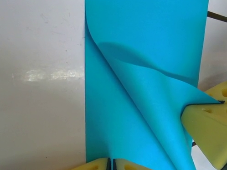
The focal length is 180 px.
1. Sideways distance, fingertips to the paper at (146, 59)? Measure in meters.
0.019 meters to the right
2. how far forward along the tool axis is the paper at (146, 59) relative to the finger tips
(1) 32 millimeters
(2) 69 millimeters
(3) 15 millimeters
1
